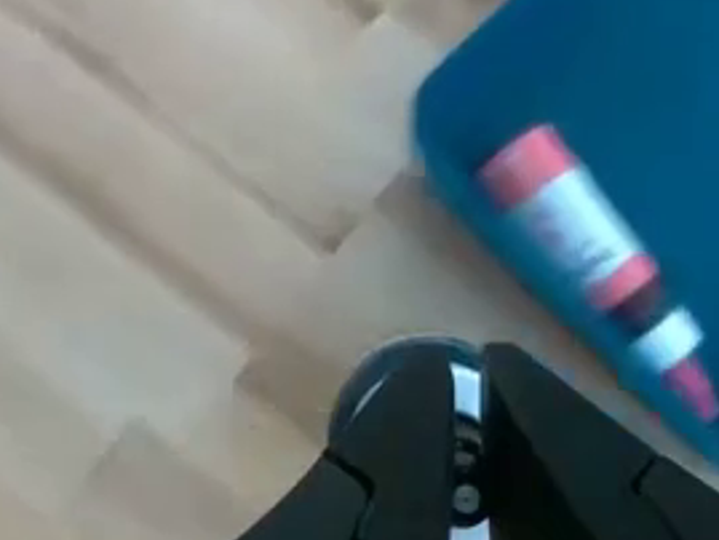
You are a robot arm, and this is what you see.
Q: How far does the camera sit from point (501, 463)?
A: 8.8 cm
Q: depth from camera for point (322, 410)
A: 31.3 cm
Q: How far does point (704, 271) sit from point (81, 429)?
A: 23.4 cm
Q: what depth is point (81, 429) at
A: 31.0 cm
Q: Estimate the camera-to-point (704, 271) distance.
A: 32.2 cm
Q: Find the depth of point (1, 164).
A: 32.0 cm
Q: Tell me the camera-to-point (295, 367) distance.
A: 31.4 cm
